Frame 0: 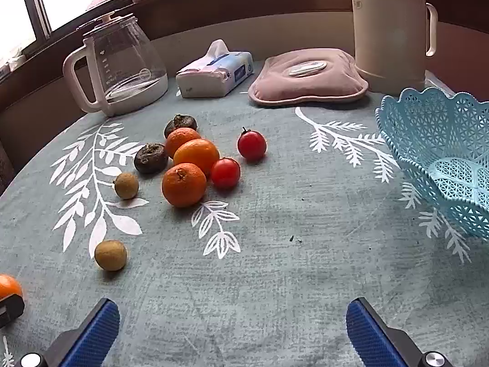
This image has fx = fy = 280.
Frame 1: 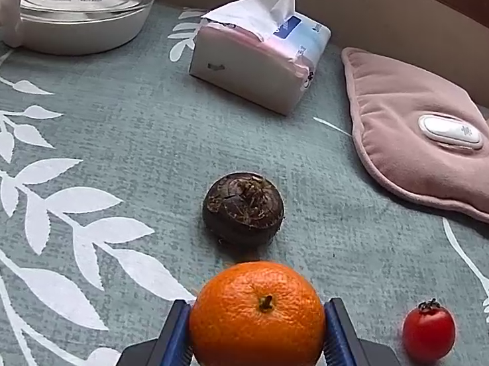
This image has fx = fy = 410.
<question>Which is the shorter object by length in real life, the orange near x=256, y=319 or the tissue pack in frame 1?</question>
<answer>The orange.</answer>
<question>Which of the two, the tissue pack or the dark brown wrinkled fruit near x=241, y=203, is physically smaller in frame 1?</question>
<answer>The dark brown wrinkled fruit.</answer>
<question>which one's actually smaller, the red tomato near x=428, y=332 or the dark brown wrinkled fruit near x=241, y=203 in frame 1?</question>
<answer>The red tomato.</answer>
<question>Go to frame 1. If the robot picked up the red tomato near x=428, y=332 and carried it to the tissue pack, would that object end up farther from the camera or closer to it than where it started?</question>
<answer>Farther.</answer>
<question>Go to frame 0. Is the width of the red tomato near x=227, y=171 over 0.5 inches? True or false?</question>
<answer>True.</answer>
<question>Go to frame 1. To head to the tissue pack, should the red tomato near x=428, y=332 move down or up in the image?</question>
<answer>Up.</answer>
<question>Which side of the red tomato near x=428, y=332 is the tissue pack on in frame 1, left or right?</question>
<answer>Left.</answer>
